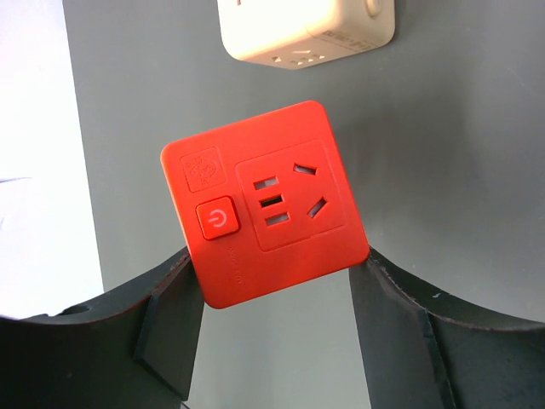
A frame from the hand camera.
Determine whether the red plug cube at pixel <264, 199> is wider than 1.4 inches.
Yes.
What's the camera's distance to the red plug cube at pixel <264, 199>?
I'd say 11.2 centimeters.
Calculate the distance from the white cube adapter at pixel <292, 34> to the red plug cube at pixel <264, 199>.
approx 6.5 centimeters
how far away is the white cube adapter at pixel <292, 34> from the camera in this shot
I'd estimate 12.6 centimeters.
